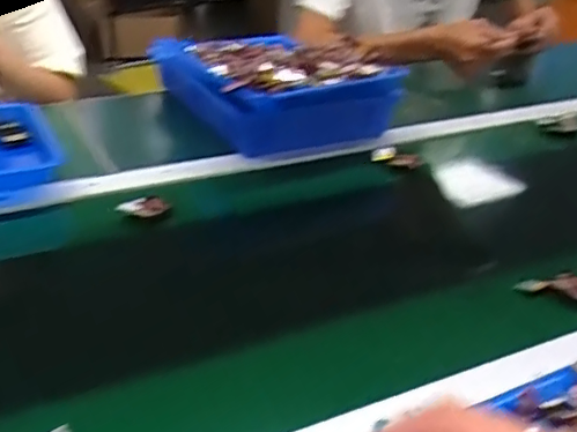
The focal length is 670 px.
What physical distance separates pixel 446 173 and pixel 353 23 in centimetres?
141.5

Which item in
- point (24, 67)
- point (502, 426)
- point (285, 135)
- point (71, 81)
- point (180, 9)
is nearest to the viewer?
point (502, 426)

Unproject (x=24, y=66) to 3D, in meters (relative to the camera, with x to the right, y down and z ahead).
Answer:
(-0.386, -0.220, 0.968)

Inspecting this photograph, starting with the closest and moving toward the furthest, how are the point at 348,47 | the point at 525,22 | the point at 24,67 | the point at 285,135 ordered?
the point at 285,135, the point at 348,47, the point at 24,67, the point at 525,22

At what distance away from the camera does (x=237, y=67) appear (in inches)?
32.96

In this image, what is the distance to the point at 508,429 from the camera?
0.220 m

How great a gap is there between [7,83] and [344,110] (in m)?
0.494

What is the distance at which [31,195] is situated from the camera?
719mm

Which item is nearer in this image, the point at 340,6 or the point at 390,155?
the point at 390,155

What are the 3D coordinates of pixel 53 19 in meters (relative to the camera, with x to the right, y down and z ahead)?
(-0.371, -0.311, 1.045)

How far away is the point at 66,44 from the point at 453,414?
0.990 meters

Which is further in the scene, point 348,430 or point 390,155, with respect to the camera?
point 390,155

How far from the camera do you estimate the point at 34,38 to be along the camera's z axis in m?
1.028

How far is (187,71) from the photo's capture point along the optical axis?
0.900 metres

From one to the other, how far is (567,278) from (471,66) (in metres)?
0.626

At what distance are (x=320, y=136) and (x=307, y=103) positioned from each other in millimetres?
50

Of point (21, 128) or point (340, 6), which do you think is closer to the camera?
point (21, 128)

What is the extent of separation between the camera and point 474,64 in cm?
114.6

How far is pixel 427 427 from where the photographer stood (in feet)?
0.767

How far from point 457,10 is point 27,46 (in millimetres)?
893

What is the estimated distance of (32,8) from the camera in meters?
1.020

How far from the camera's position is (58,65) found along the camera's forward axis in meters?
1.051

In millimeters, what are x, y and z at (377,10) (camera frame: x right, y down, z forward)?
(167, -386, 1264)
